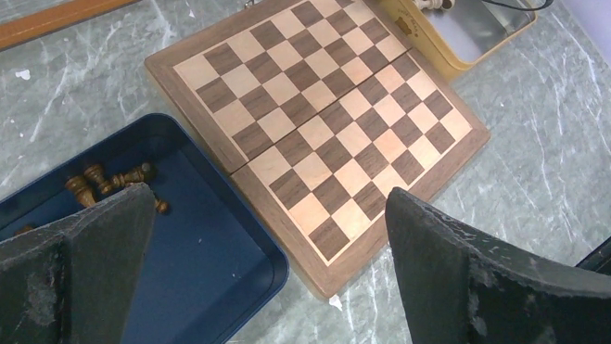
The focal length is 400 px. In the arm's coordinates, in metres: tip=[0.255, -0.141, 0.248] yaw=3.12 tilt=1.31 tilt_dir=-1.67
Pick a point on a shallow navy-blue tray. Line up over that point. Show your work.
Shallow navy-blue tray: pixel (209, 283)
Spot straight below the gripper: (204, 266)
Gap right in the image ≈ 0.005 m
Gap up in the image ≈ -0.014 m
Image right, in the arm's axes = (cos(yaw), sin(yaw)) = (cos(3.12), sin(3.12)) = (-1.000, 0.022)
Image up, in the arm's axes = (-sin(yaw), cos(yaw)) = (-0.022, -1.000)
Move = gap right · image right + gap up · image up = 0.005 · (-1.000, 0.022) + (-0.014) · (-0.022, -1.000) = (-0.005, 0.014) m
Target = tip + move = (0.255, -0.141) + (-0.005, 0.014) = (0.250, -0.127) m
Length of the move = √((-0.005)² + 0.014²) = 0.015 m
Lined up before the move (within 0.02 m)? 0.015 < 0.02, so yes
